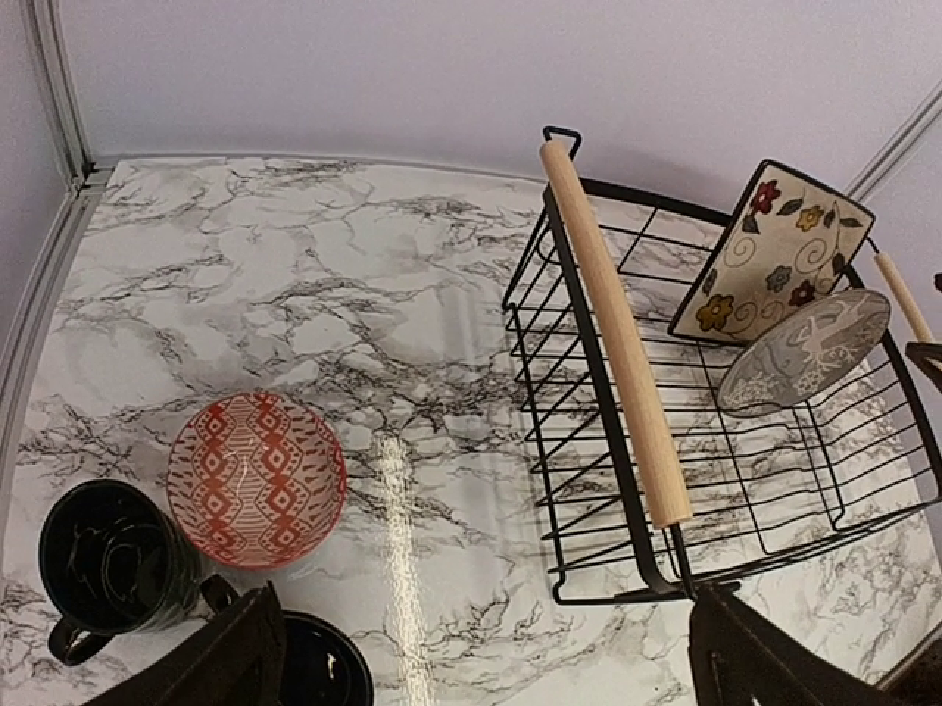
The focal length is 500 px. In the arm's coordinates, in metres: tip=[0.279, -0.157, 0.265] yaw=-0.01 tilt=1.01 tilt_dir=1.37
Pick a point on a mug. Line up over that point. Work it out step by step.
Mug: pixel (111, 567)
Going straight down, the gripper lands at: (377, 630)
Offset right in the picture ~ -0.190 m
Offset up in the picture ~ 0.013 m
Picture right, in the arm's axes = (cos(yaw), sin(yaw)) = (cos(-0.01), sin(-0.01)) = (1.000, -0.010)
Picture up, in the arm's axes = (-sin(yaw), cos(yaw)) = (0.010, 1.000)
Move = offset right * picture right + offset up * picture up = -0.190 * (1.000, -0.010) + 0.013 * (0.010, 1.000) = (-0.190, 0.015) m
Goal = tip + move = (0.279, -0.157) + (-0.190, 0.015) = (0.089, -0.142) m
Length of the move = sqrt((-0.190)**2 + 0.015**2) = 0.191 m
Lined up already (within 0.02 m)? 0.191 >= 0.02, so no
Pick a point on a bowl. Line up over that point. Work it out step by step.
Bowl: pixel (255, 478)
Going straight down, the gripper lands at: (377, 630)
Offset right in the picture ~ -0.096 m
Offset up in the picture ~ 0.098 m
Picture right, in the arm's axes = (cos(yaw), sin(yaw)) = (cos(-0.01), sin(-0.01)) = (1.000, -0.010)
Picture up, in the arm's axes = (-sin(yaw), cos(yaw)) = (0.010, 1.000)
Move = offset right * picture right + offset up * picture up = -0.096 * (1.000, -0.010) + 0.098 * (0.010, 1.000) = (-0.095, 0.099) m
Goal = tip + move = (0.279, -0.157) + (-0.095, 0.099) = (0.184, -0.058) m
Length of the move = sqrt((-0.095)**2 + 0.099**2) = 0.137 m
Lined up already (within 0.02 m)? 0.137 >= 0.02, so no
